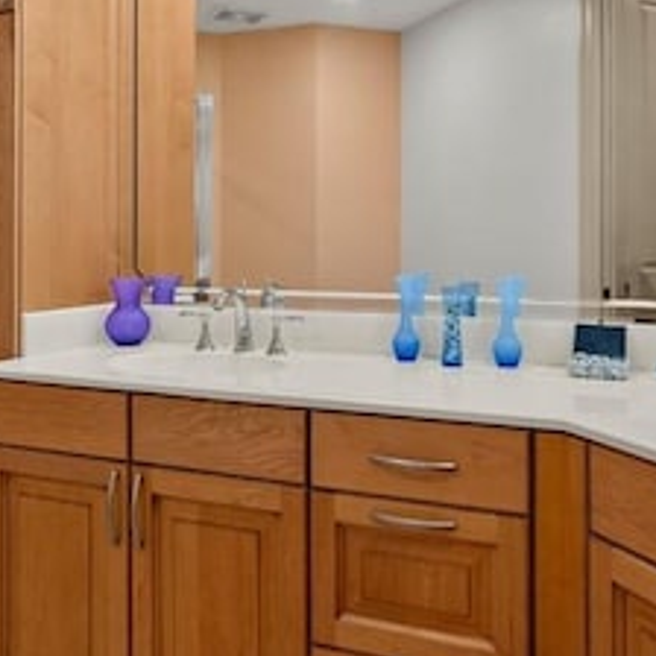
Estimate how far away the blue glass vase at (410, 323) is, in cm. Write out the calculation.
Opposite edges: (410, 273), (405, 363)
Real size ≈ 21.3 cm
Size in the image = √((410 - 405)² + (363 - 273)²) = 90 px
Focal length ≈ 840 px
Depth = focal length × real size / size in the image = 840 × 21.3 / 90 = 198.8 cm
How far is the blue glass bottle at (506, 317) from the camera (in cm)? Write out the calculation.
Opposite edges: (508, 277), (507, 369)
Real size ≈ 20.6 cm
Size in the image = √((508 - 507)² + (369 - 277)²) = 92 px
Depth = focal length × real size / size in the image = 840 × 20.6 / 92 = 188.1 cm
